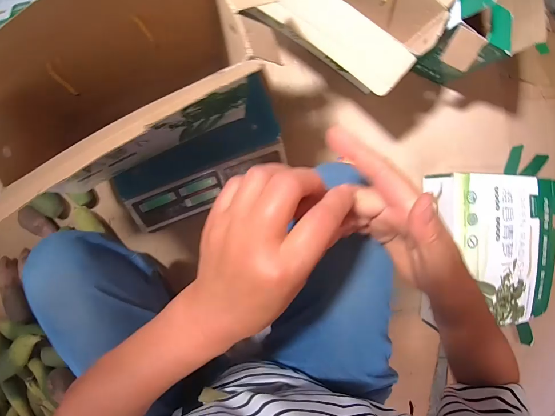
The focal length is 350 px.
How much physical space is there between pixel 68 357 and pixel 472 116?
982mm

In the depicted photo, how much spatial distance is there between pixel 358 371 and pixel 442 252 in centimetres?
24.6

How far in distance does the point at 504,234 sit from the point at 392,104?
389 millimetres

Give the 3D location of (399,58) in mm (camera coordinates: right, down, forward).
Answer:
(200, -244, 513)

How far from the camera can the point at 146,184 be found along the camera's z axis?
63.5 centimetres

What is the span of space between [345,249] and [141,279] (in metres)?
0.250

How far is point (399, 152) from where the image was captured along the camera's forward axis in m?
0.787

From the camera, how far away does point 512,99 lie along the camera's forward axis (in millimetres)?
815

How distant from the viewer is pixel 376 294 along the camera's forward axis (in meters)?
0.326

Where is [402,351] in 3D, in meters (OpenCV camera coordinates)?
(0.345, 0.379, 0.854)

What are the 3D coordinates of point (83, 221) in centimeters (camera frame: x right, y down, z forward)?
(-42.5, 2.4, 69.1)

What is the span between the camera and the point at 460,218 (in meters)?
0.651

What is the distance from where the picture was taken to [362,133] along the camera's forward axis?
768 millimetres

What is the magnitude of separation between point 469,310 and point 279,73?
0.652 m

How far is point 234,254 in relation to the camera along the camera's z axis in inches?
7.86

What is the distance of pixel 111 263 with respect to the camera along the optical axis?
0.362 m

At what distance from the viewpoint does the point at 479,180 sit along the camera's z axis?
2.156 ft

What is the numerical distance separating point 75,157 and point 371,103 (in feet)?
2.108
